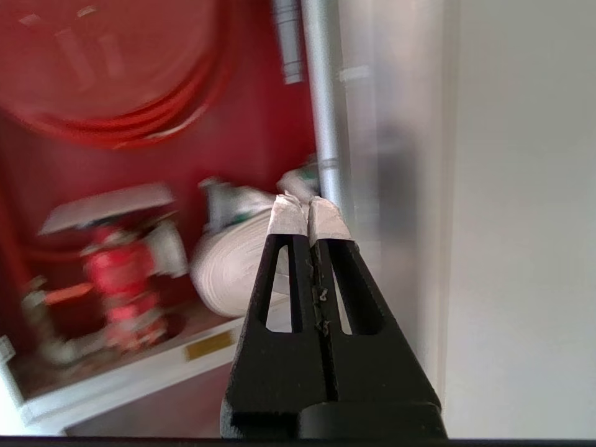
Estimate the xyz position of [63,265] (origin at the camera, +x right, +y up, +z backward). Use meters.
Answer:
(-0.427, -0.076, -0.700)

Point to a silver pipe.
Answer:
[323,112]

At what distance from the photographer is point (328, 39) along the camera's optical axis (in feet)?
2.102

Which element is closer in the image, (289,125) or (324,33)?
(324,33)

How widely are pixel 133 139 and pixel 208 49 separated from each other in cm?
20.0

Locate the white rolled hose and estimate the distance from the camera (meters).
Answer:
(229, 267), 0.744 meters

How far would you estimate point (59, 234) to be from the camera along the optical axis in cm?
69.8

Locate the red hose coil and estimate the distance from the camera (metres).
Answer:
(120, 118), 0.582 metres

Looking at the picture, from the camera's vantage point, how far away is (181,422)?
753 mm

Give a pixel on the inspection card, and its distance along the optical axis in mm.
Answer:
[105, 207], 630 mm

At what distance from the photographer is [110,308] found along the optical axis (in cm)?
68.2

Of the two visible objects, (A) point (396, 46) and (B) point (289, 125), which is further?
(B) point (289, 125)

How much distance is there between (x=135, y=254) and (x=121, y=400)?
0.260 meters

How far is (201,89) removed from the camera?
0.638 m

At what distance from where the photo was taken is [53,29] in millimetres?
489

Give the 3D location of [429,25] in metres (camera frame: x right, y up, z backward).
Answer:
(0.168, 0.256, -0.530)

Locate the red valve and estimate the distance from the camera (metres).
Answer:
(120, 276), 0.654 metres

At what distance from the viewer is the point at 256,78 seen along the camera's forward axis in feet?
2.507

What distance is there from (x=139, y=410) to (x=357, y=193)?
550 millimetres

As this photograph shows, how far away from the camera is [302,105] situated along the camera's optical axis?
80.8cm

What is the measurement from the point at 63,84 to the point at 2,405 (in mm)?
499

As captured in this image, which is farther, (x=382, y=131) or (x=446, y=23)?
(x=382, y=131)
